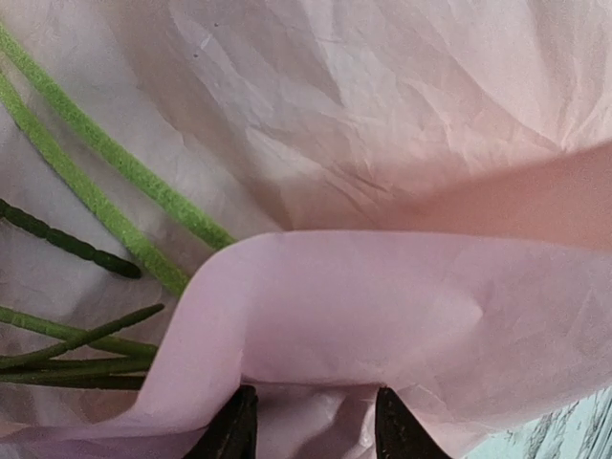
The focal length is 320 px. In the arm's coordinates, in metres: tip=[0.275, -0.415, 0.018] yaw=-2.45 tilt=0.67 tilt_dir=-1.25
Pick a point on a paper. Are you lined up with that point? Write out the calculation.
Paper: at (296, 114)
Spot straight below the gripper: (315, 403)
Error right in the picture ≈ -0.004 m
Error up in the picture ≈ 0.100 m
Picture right, in the arm's axes = (cos(yaw), sin(yaw)) = (cos(-2.45), sin(-2.45)) = (-0.770, -0.638)
Picture up, in the arm's axes = (-sin(yaw), cos(yaw)) = (0.638, -0.770)
Move = error right × picture right + error up × picture up = -0.004 × (-0.770, -0.638) + 0.100 × (0.638, -0.770) = (0.067, -0.074) m
Target = tip + move = (0.275, -0.415) + (0.067, -0.074) = (0.342, -0.489) m
Distance to move = √(0.067² + (-0.074)²) = 0.100 m
Lined up (within 0.02 m)? 0.100 ≥ 0.02, so no
